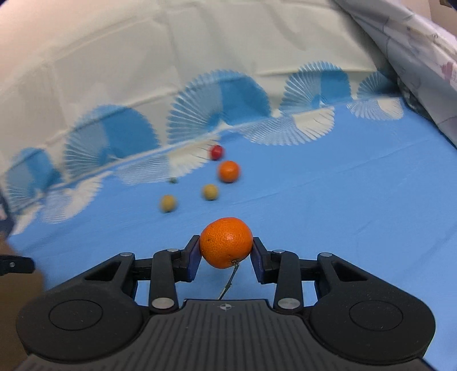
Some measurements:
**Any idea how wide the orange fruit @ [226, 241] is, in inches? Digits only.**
1.3

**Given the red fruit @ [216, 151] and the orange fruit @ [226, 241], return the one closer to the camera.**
orange fruit

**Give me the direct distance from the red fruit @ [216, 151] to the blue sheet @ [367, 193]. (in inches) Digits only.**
11.5

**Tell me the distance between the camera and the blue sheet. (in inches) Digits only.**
11.2

